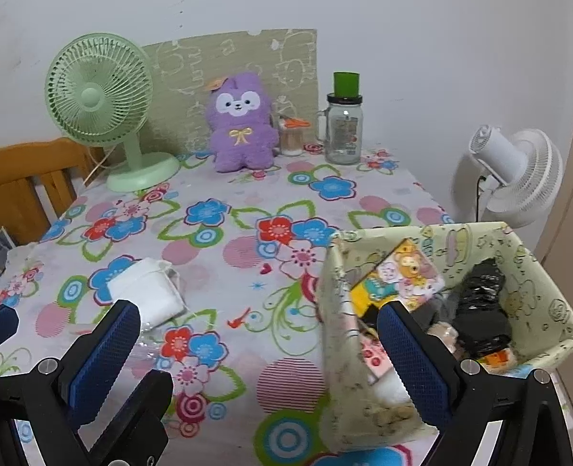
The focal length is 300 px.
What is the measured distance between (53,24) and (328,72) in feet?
2.348

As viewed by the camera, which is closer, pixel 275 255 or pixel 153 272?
pixel 153 272

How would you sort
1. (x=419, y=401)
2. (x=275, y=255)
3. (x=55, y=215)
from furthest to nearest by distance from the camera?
1. (x=55, y=215)
2. (x=275, y=255)
3. (x=419, y=401)

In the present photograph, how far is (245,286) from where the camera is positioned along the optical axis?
0.328 meters

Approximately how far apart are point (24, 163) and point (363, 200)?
35.37 inches

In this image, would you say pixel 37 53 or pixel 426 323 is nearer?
pixel 426 323

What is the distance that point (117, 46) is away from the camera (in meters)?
0.351

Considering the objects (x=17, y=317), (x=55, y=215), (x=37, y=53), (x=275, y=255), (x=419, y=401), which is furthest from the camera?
(x=55, y=215)

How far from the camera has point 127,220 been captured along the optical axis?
1.462ft

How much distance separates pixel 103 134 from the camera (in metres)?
0.436

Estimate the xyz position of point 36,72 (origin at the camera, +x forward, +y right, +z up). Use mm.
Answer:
(477, -647, 422)

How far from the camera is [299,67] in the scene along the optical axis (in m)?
0.599

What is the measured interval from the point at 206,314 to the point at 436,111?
74.7 cm

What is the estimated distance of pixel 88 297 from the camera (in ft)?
0.989

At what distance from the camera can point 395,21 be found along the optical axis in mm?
537

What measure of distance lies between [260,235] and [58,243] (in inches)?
13.63

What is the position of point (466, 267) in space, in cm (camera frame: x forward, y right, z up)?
(26.3, 18.6, -3.7)

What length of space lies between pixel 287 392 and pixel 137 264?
220mm

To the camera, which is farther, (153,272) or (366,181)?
(366,181)

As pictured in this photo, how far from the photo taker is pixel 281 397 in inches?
8.72

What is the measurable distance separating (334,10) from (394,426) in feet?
2.359

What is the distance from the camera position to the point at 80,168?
0.626 meters

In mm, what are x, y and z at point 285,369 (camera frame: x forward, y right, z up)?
(244, 1, -122)
